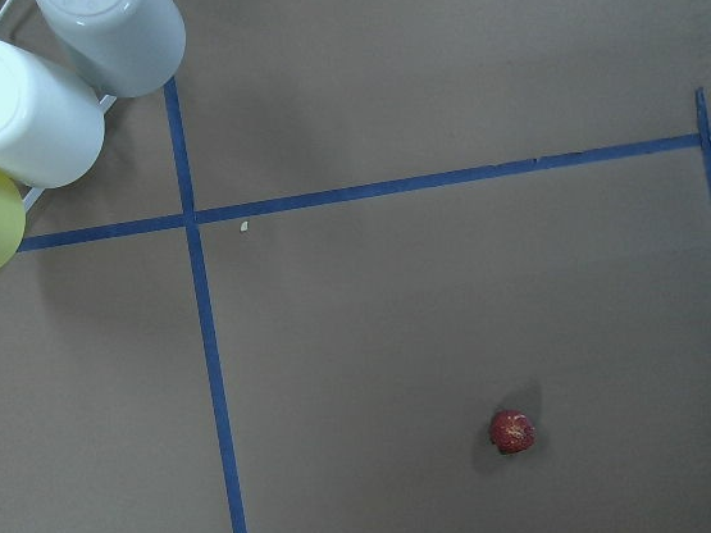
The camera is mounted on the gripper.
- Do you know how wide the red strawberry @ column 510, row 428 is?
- 1.1 inches
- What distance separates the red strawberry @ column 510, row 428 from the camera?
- 16.3 inches
